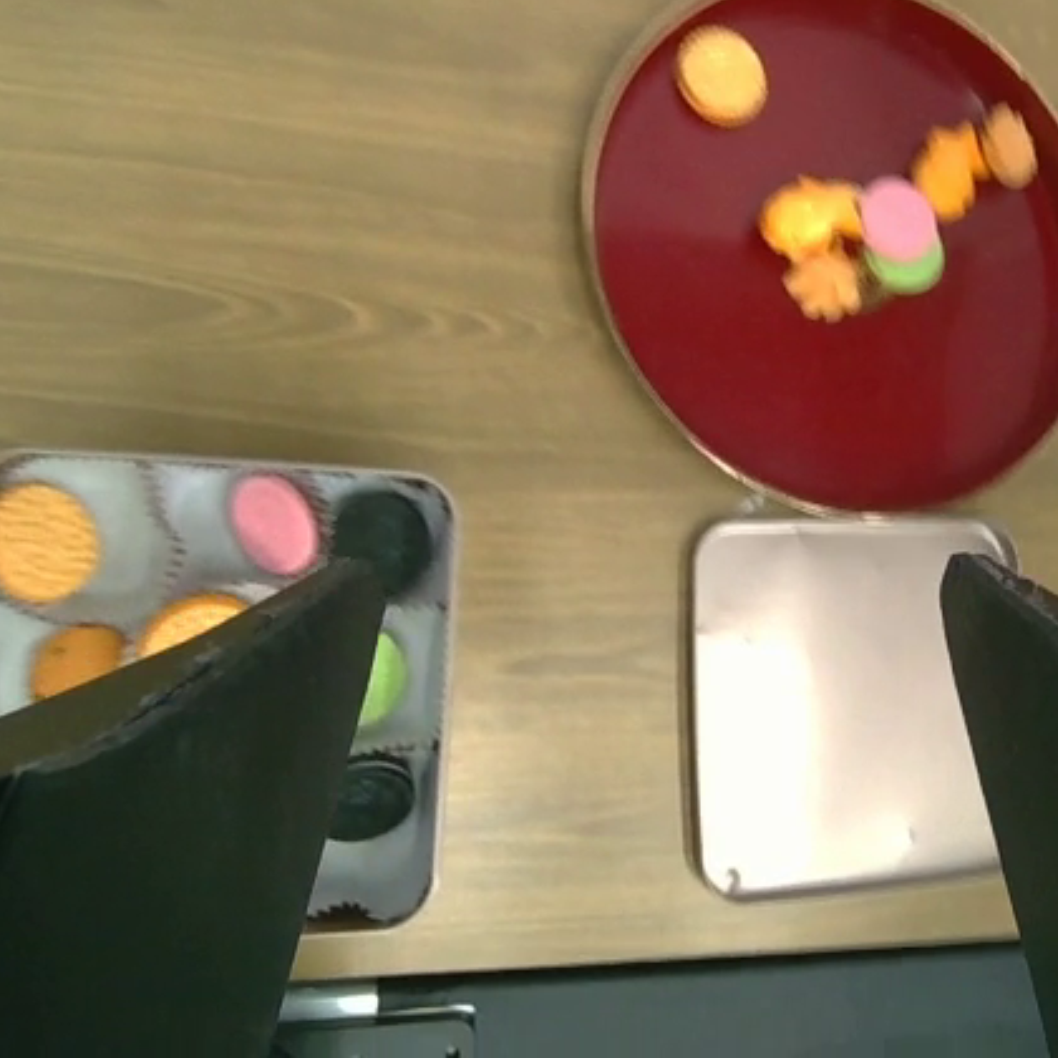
Would someone be mistaken to describe the plate located at <898, 409> as smaller than the smooth orange cookie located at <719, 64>? Yes.
When sorting by increasing size, is it an error if the smooth orange cookie comes later than the plate located at <898, 409>? Yes.
